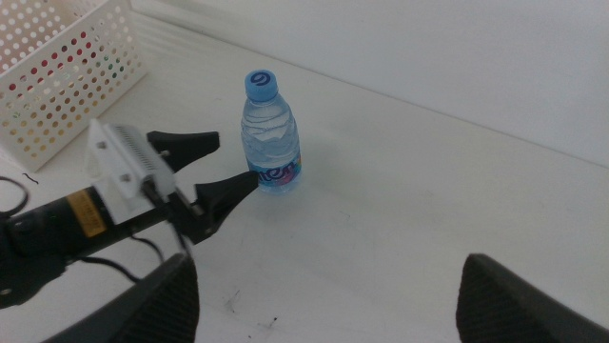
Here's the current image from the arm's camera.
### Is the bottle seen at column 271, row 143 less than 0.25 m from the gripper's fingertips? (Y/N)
N

